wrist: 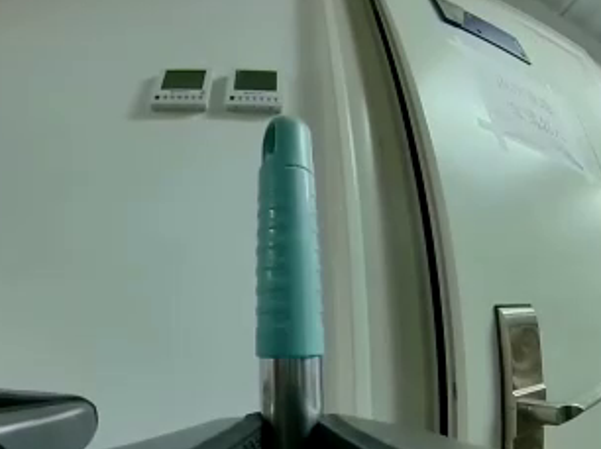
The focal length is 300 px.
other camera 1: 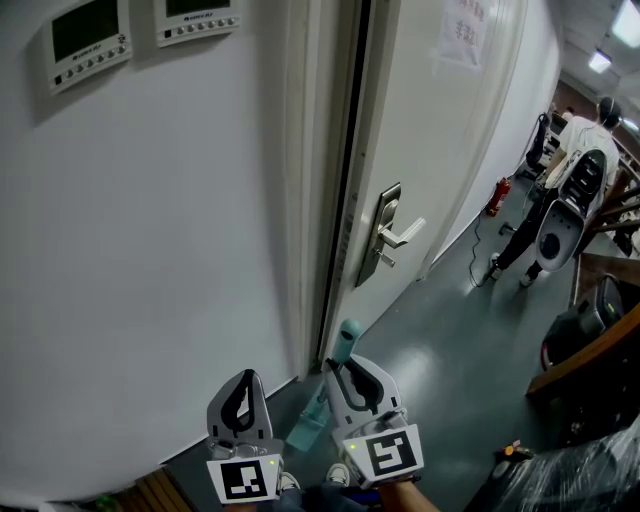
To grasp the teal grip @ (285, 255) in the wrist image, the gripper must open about 22 millimetres.
